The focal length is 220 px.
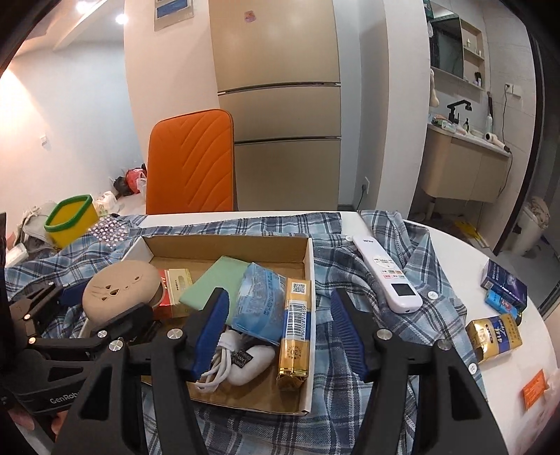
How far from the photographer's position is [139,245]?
26.0cm

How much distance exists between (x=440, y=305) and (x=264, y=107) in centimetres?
89.4

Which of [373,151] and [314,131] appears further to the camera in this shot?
[373,151]

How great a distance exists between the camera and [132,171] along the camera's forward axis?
7.459 feet

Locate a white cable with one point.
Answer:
(217, 364)

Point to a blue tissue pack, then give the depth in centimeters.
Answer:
(260, 300), 18.0 centimeters

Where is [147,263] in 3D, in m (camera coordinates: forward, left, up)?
(0.164, 0.118, -0.025)

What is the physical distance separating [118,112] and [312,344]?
11.404 ft

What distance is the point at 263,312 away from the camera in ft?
0.565

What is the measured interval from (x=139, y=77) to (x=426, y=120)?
1.901 metres

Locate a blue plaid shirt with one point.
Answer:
(350, 273)

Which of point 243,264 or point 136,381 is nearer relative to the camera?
point 136,381

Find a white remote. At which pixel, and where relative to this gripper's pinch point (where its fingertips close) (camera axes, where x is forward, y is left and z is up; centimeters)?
(386,276), offset (7.7, -11.2, -0.6)

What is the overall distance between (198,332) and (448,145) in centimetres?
129.5

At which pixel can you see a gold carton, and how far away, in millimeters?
[296,329], 141 millimeters

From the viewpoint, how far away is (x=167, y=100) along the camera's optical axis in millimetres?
1154

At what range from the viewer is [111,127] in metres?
1.993

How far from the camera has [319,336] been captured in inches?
7.25

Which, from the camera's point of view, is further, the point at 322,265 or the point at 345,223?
the point at 345,223

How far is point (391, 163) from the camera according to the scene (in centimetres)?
95.7

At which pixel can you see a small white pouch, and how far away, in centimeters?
[250,360], 14.7 centimeters

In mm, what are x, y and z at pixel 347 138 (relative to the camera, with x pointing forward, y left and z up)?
(1327, -462, 677)

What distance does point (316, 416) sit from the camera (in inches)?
4.83
